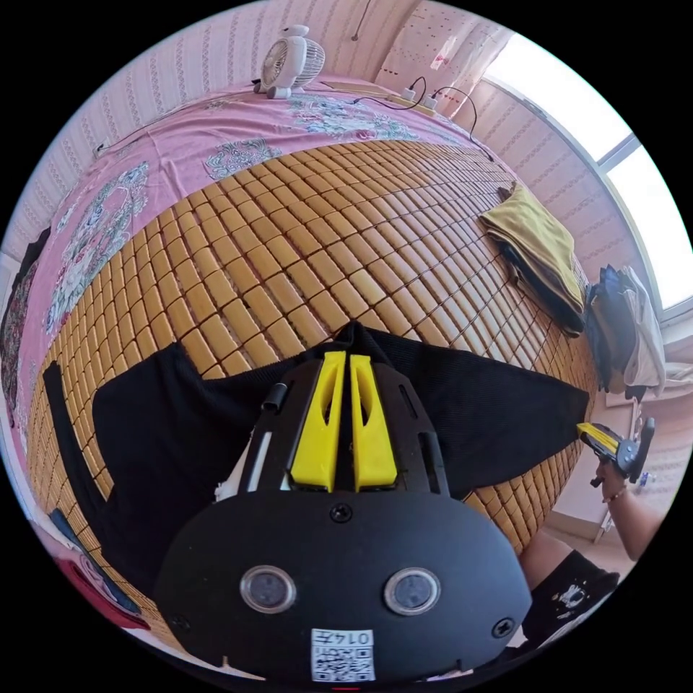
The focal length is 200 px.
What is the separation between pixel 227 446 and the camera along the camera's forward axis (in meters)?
0.14

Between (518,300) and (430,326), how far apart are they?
7.58 inches

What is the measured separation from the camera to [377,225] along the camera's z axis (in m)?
0.21

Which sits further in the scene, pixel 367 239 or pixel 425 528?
pixel 367 239

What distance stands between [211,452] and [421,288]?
0.26m

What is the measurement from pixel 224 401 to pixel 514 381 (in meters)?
0.32

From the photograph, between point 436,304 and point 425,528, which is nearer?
point 425,528

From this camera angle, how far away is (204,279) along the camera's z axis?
0.16 metres

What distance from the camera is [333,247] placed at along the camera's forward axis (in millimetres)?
193

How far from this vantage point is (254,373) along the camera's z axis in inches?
5.80

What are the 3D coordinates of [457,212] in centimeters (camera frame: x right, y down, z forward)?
(17.2, -22.5, 24.9)

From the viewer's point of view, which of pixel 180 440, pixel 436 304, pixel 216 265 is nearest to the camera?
pixel 180 440

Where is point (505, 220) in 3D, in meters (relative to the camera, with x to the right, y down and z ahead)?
(0.267, -0.227, 0.238)

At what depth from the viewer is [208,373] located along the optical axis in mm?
150

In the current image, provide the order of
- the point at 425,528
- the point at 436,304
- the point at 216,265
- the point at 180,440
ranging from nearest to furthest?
the point at 425,528 → the point at 180,440 → the point at 216,265 → the point at 436,304

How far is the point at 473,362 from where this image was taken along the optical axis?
19.7cm

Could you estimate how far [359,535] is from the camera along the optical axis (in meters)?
0.04

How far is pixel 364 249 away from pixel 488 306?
0.18m

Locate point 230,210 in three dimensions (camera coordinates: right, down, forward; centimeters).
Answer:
(-13.8, -16.7, 17.6)

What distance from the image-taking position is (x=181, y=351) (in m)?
0.14

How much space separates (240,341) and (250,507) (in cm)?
14.4

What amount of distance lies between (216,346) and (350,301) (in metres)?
0.13
